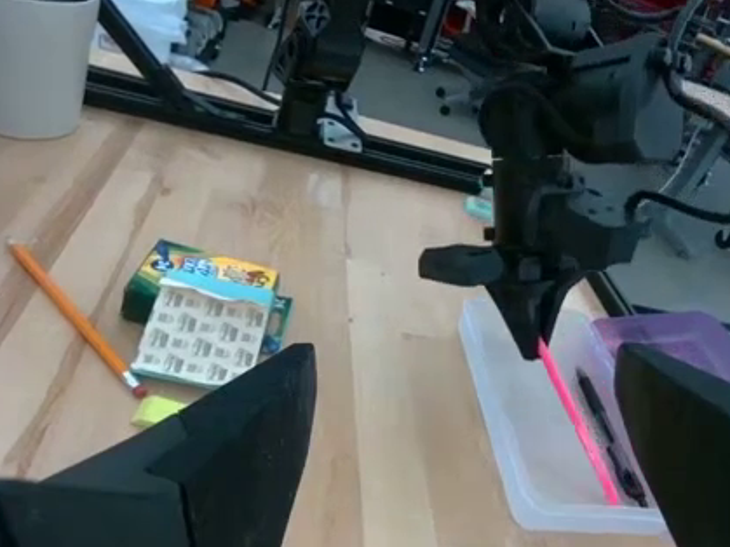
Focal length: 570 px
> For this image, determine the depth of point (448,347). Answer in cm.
About 49.2 centimeters.
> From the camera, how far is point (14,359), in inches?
Around 14.6 inches.
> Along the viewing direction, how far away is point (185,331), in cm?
39.4 centimeters, roughly.
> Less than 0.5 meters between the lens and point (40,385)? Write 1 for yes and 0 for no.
1
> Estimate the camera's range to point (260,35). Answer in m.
Roughly 3.556 meters.
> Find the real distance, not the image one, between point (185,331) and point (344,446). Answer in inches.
About 5.2 inches apart.
